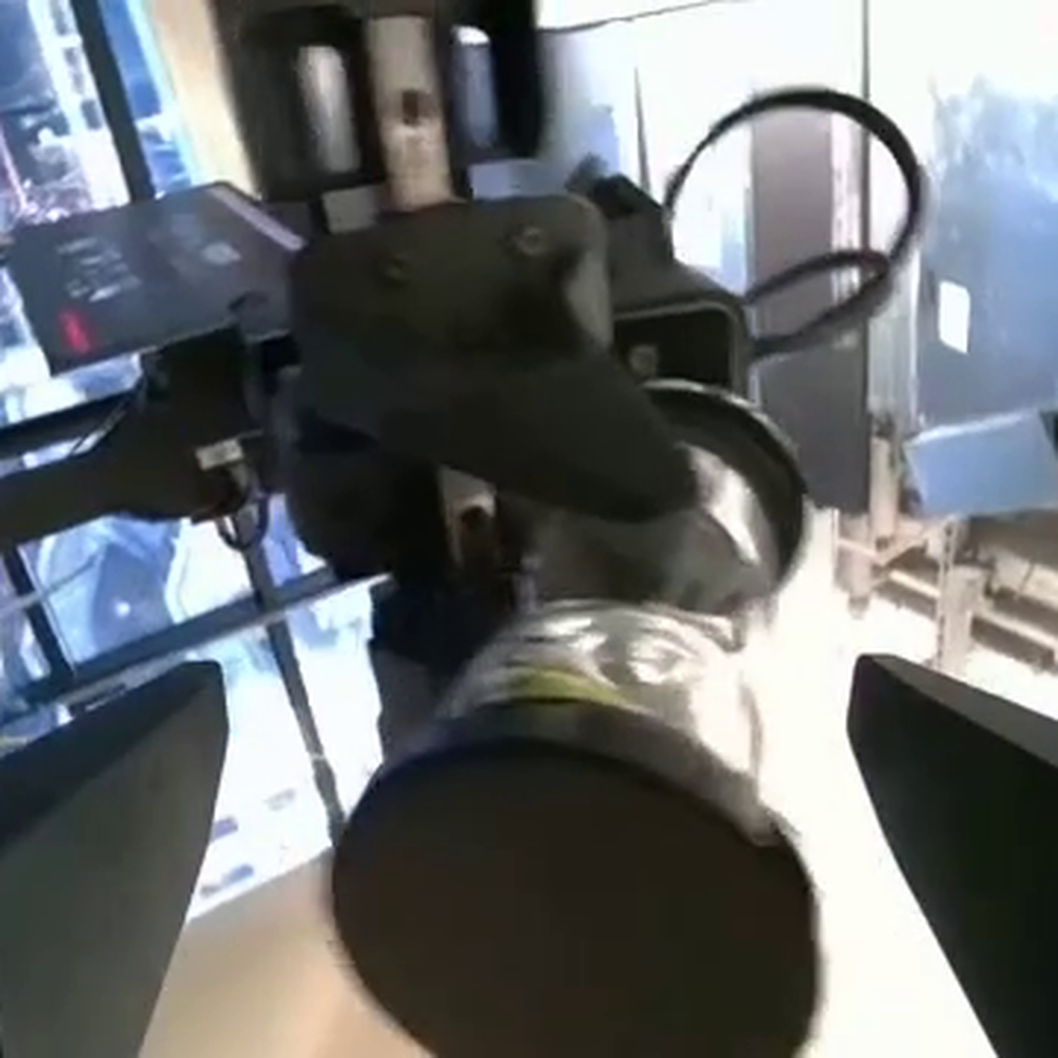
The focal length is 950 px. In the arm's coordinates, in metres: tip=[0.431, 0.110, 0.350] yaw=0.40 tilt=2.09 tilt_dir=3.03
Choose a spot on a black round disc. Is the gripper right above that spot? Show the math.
Black round disc: pixel (577, 915)
Where the gripper would land: (559, 689)
Error right in the image: about 0.024 m
Error up in the image: about -0.008 m
Image right, in the arm's axes = (cos(yaw), sin(yaw)) = (cos(0.40), sin(0.40)) = (0.921, 0.389)
Image up, in the arm's axes = (-sin(yaw), cos(yaw)) = (-0.389, 0.921)
Move = error right * image right + error up * image up = 0.024 * (0.921, 0.389) + (-0.008) * (-0.389, 0.921) = (0.025, 0.002) m
Goal = tip + move = (0.431, 0.110) + (0.025, 0.002) = (0.456, 0.112) m
Length of the move = sqrt(0.025^2 + 0.002^2) = 0.025 m
Lined up (within 0.02 m)? 0.025 >= 0.02, so no
